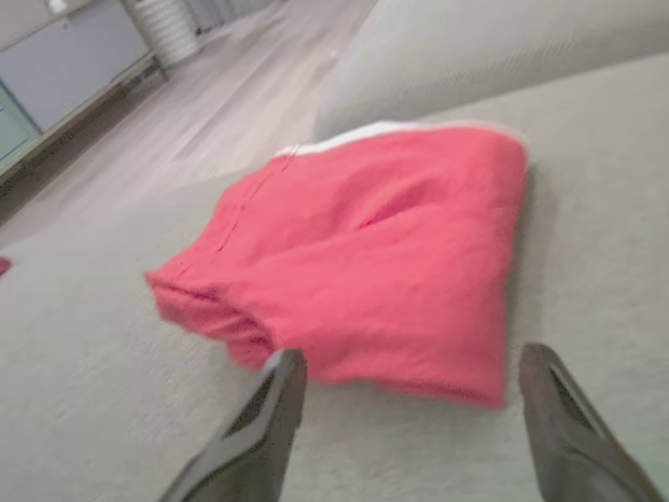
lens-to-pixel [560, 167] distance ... 27 cm
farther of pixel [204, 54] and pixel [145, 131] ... pixel [204, 54]
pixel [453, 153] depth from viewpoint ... 25 cm
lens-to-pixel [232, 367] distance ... 26 cm
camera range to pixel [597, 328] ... 19 cm
